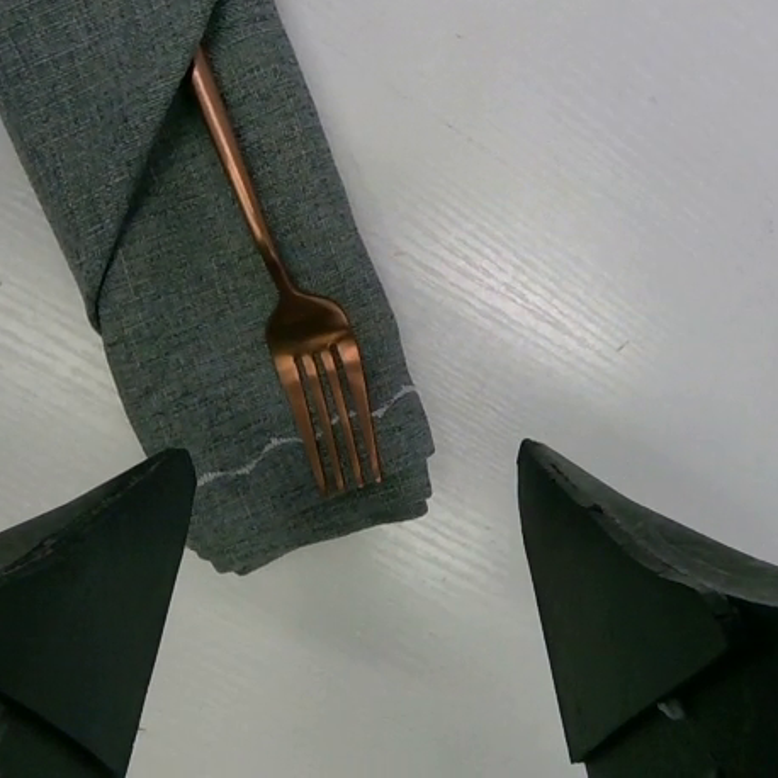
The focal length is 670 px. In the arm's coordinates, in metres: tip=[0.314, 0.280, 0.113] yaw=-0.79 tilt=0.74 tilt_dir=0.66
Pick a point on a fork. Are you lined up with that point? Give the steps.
Fork: pixel (311, 335)
Where the gripper would land if it went straight down: (339, 410)
Offset right in the image ≈ -0.008 m
Offset up in the image ≈ 0.023 m
Image right, in the arm's axes = (cos(yaw), sin(yaw)) = (cos(-0.79), sin(-0.79)) = (0.704, -0.710)
Image up, in the arm's axes = (-sin(yaw), cos(yaw)) = (0.710, 0.704)
Move = offset right × image right + offset up × image up = -0.008 × (0.704, -0.710) + 0.023 × (0.710, 0.704) = (0.011, 0.022) m
Target = tip + move = (0.314, 0.280) + (0.011, 0.022) = (0.325, 0.302) m
Length of the move = √(0.011² + 0.022²) = 0.025 m
Lined up (within 0.02 m)? 0.025 ≥ 0.02, so no
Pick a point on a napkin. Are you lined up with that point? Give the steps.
Napkin: pixel (80, 46)
Where the gripper would land if it went straight down: (339, 410)
Offset right in the image ≈ -0.069 m
Offset up in the image ≈ 0.104 m
Image right, in the arm's axes = (cos(yaw), sin(yaw)) = (cos(-0.79), sin(-0.79)) = (0.704, -0.710)
Image up, in the arm's axes = (-sin(yaw), cos(yaw)) = (0.710, 0.704)
Move = offset right × image right + offset up × image up = -0.069 × (0.704, -0.710) + 0.104 × (0.710, 0.704) = (0.025, 0.122) m
Target = tip + move = (0.314, 0.280) + (0.025, 0.122) = (0.339, 0.402) m
Length of the move = √(0.025² + 0.122²) = 0.125 m
Lined up (within 0.02 m)? 0.125 ≥ 0.02, so no
